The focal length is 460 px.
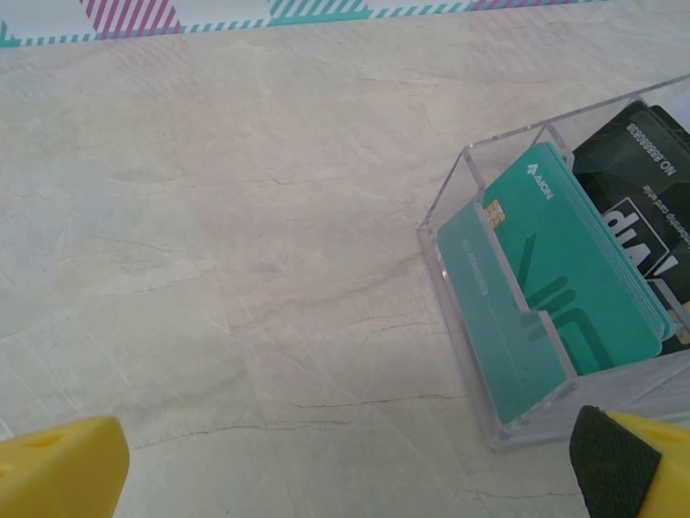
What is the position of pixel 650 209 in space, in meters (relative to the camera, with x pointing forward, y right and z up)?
(0.148, 0.100, 0.016)

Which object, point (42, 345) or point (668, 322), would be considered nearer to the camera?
point (668, 322)

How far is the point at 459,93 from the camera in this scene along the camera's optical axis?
28.6cm

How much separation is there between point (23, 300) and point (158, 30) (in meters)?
0.31

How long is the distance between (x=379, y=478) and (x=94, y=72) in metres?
0.37

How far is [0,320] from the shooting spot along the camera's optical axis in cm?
21.4

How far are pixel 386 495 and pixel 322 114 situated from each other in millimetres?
222

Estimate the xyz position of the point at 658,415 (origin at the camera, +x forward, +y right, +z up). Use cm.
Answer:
(15.3, 10.7, -5.3)

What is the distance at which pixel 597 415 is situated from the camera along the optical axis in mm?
85

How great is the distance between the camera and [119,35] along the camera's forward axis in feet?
1.40

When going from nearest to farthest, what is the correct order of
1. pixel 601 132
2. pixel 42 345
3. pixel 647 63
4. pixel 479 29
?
1. pixel 601 132
2. pixel 42 345
3. pixel 647 63
4. pixel 479 29

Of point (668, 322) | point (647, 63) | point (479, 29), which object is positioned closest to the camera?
point (668, 322)

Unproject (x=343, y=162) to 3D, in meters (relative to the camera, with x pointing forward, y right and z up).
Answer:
(0.256, -0.001, 0.054)

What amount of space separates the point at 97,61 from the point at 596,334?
0.41m

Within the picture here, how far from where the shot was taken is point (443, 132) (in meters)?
0.26

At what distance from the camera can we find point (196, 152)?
27.9 cm

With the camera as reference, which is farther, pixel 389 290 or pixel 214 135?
pixel 214 135

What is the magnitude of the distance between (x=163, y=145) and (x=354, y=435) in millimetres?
220

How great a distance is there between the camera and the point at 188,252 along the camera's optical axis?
0.747 feet

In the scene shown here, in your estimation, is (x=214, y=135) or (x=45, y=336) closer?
(x=45, y=336)

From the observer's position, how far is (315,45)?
34.8 centimetres

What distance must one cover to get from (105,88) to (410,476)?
0.35m

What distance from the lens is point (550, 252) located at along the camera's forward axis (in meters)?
0.15
